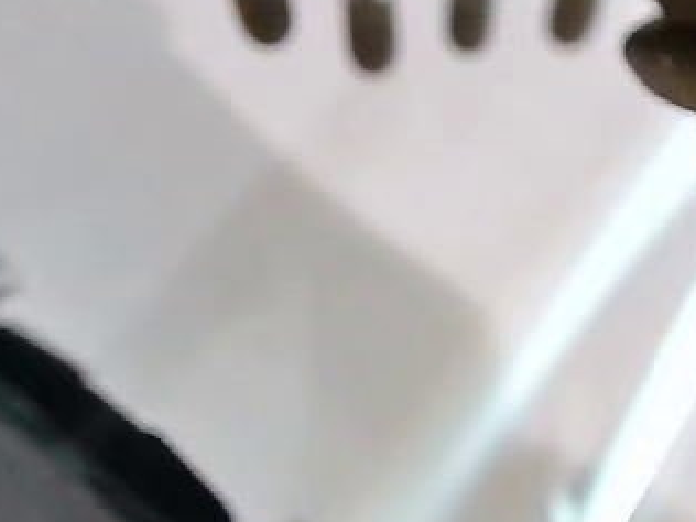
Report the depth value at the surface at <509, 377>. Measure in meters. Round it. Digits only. 0.82
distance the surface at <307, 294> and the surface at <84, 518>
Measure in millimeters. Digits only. 524
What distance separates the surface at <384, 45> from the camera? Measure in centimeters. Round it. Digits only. 18
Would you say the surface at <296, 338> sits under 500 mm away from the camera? No.
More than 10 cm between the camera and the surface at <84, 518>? Yes.
